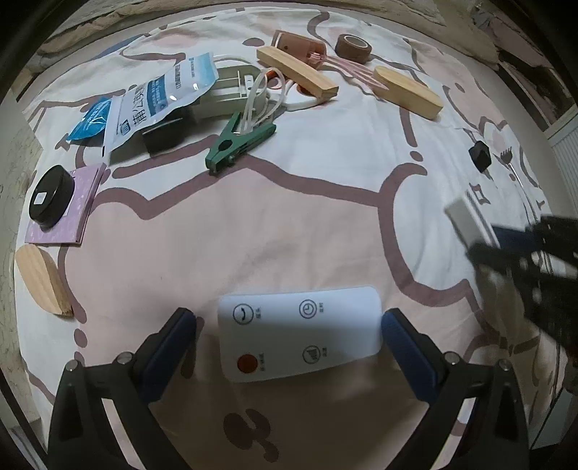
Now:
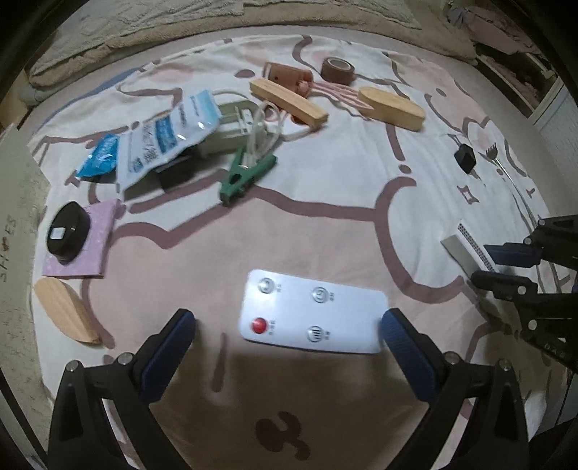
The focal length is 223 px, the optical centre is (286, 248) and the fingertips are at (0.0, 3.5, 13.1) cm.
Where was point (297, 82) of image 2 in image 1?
[308, 53]
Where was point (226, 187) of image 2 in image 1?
[214, 154]
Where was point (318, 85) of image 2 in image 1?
[330, 58]
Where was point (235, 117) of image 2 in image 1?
[236, 81]
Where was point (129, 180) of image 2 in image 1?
[115, 142]
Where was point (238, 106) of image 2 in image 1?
[241, 71]
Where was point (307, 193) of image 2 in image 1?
[305, 168]
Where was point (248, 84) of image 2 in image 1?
[255, 52]
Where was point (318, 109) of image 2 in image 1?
[327, 80]
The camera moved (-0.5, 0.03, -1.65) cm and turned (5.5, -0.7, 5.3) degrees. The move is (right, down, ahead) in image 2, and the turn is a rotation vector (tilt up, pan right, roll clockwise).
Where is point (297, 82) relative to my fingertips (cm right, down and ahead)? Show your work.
Match in image 1: (308, 53)
Lens distortion: too large to triangulate
Estimated depth ~ 18.3 cm
Right of the camera ~ 1.1 cm
Down from the camera ~ -17.1 cm
From the fingertips = (right, down, depth) - fingertips = (1.1, -17.1, 18.3) - (0.0, 3.5, 13.1) = (1.1, -20.6, 5.2) cm
Between the fingers? no
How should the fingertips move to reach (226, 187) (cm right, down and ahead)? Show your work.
Match in image 1: (214, 154)
Lens distortion: too large to triangulate
Estimated depth ~ 13.5 cm
Right of the camera ~ -3.8 cm
Down from the camera ~ -3.8 cm
From the fingertips = (right, down, depth) - fingertips = (-3.8, -3.8, 13.5) - (0.0, 3.5, 13.1) = (-3.8, -7.3, 0.4) cm
Between the fingers? no
